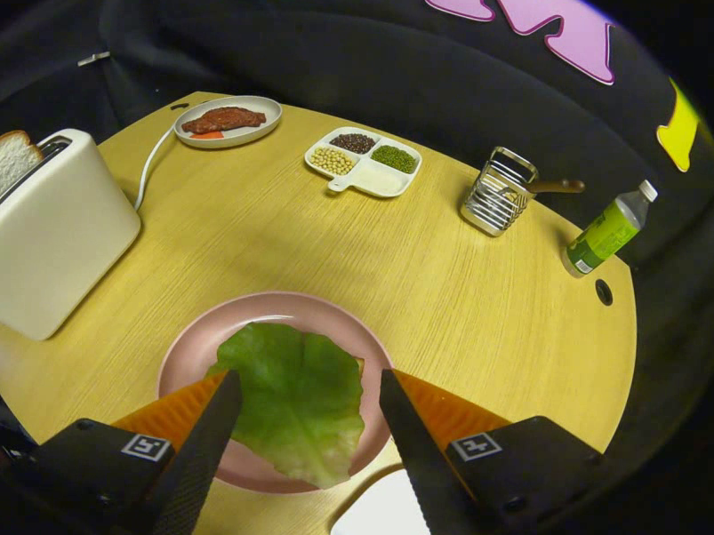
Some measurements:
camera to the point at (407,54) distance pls around 37.5 centimeters
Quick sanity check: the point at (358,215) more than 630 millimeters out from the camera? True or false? false
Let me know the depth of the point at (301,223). around 34.0 centimeters
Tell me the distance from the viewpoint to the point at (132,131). around 42.7 centimeters
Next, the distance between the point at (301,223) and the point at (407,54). around 40.6 centimeters
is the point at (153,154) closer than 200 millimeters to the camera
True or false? false
